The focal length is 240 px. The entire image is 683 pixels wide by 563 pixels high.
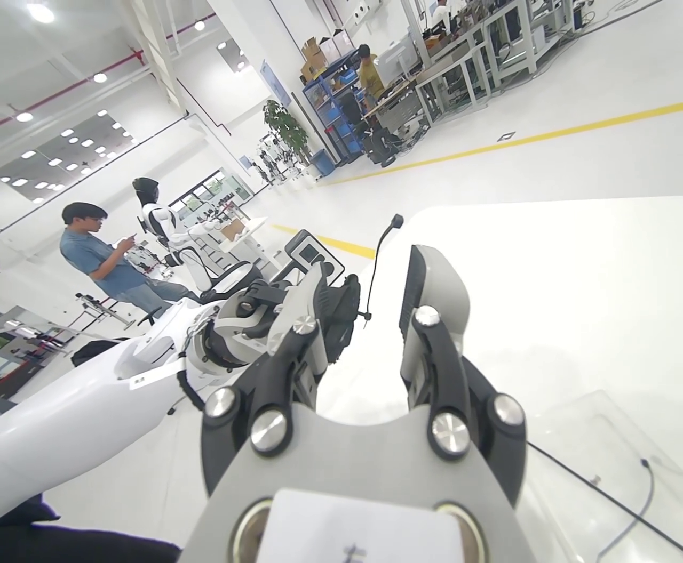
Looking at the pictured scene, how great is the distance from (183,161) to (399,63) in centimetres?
534.6

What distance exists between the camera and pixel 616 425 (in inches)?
8.19

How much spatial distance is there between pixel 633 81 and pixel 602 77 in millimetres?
342

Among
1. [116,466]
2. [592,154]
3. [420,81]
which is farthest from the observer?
[420,81]

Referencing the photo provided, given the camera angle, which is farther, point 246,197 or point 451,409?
point 246,197

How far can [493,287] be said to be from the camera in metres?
0.377

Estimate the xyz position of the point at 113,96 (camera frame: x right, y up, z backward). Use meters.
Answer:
(-5.294, 3.558, -5.049)

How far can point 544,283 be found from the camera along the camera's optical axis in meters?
0.336

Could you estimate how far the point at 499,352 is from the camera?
0.303 metres

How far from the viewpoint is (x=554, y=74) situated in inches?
102.95

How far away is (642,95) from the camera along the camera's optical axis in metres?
1.584

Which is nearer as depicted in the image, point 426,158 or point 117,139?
point 426,158

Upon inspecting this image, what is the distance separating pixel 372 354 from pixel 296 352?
0.356 meters

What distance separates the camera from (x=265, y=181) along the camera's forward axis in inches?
247.51

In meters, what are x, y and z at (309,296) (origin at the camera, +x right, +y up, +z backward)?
(-0.022, -0.013, -0.098)

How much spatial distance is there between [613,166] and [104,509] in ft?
12.431

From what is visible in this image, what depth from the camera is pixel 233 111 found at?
588.3 centimetres
